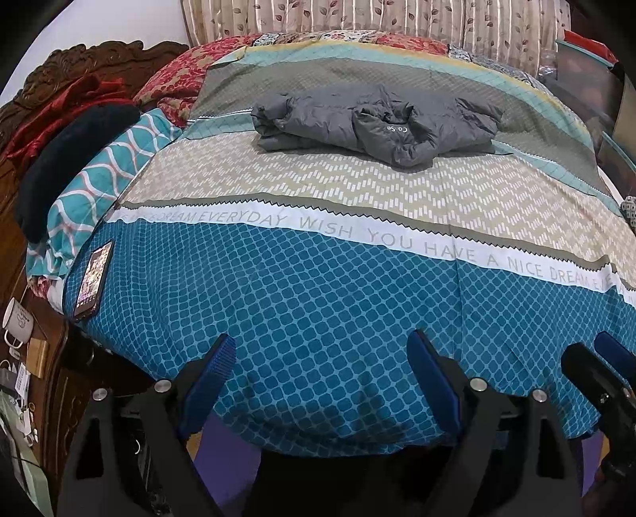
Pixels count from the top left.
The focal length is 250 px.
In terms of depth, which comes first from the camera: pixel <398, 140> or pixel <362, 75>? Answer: pixel <398, 140>
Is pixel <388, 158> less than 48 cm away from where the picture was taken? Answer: yes
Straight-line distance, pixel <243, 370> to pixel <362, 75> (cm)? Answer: 71.3 cm
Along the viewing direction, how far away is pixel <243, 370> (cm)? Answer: 19.9 cm
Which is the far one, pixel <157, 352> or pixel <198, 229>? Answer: pixel <198, 229>
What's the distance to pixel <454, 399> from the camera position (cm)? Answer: 6.6 cm
